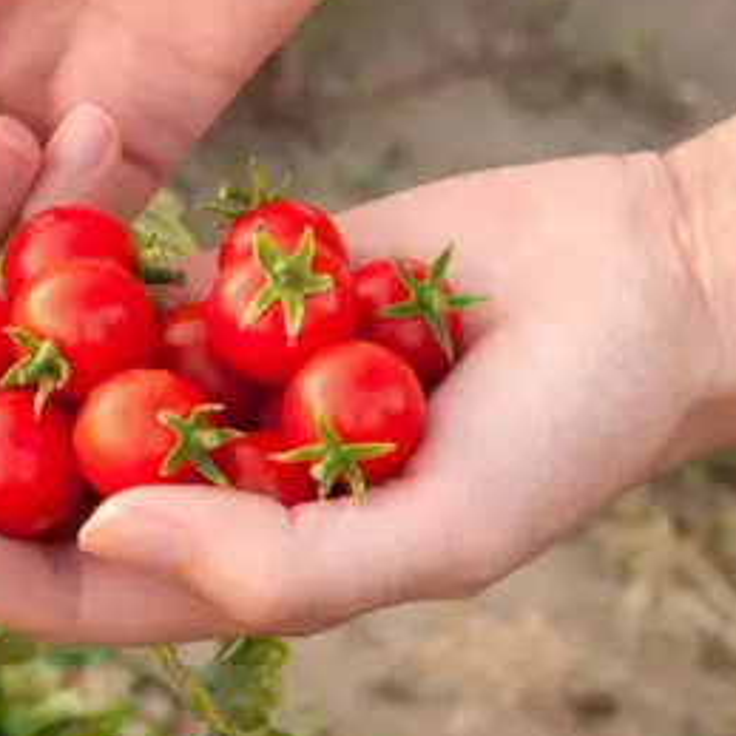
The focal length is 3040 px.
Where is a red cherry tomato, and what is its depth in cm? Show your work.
Position in the image: (353, 416)
Endpoints: (271, 424), (424, 402)
Size in pixels = sqrt((424 - 271)**2 + (424 - 402)**2) = 155 px
Physical size ~ 2.9 cm
Depth = focal length * physical size / size in pixels = 3040 * 2.9 / 155 = 56.9 cm
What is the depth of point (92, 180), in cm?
67.2
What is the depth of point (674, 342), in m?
0.63
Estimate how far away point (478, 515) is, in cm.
57.8
